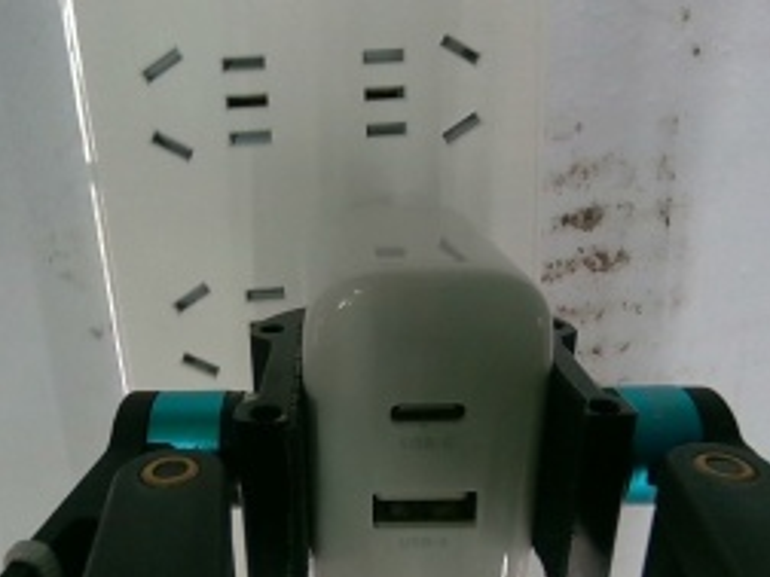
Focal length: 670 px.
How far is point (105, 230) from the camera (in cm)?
12.5
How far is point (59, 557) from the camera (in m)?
0.072
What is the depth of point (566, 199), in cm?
16.0
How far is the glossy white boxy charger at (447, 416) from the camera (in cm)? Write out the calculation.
True span ≈ 3.1 cm
Opposite edges: (313, 416), (542, 416)
Span in pixels = 542 - 313 = 229 px
Depth = focal length · true span / span in pixels = 670 · 3.1 / 229 = 9.1 cm
